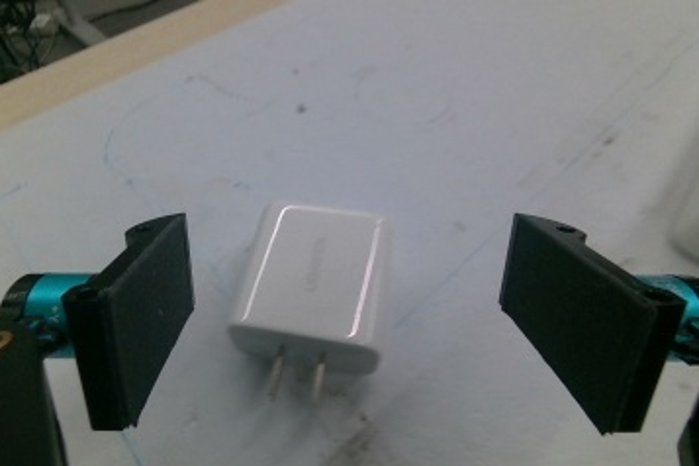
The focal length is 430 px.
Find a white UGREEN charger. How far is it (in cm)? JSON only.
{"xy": [310, 300], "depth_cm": 12.3}
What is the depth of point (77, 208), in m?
0.180
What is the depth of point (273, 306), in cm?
12.2
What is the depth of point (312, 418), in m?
0.127
